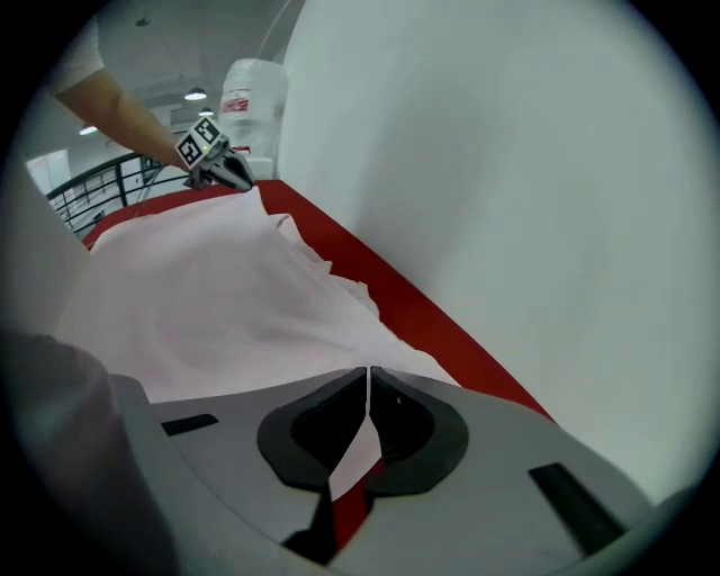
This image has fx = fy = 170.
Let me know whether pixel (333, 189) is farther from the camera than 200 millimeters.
yep

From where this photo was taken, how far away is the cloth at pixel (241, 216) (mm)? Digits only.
290

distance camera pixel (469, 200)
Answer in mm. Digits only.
177

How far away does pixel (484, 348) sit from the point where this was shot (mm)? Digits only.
203

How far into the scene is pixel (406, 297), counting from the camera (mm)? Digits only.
247

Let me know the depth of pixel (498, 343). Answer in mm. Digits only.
187

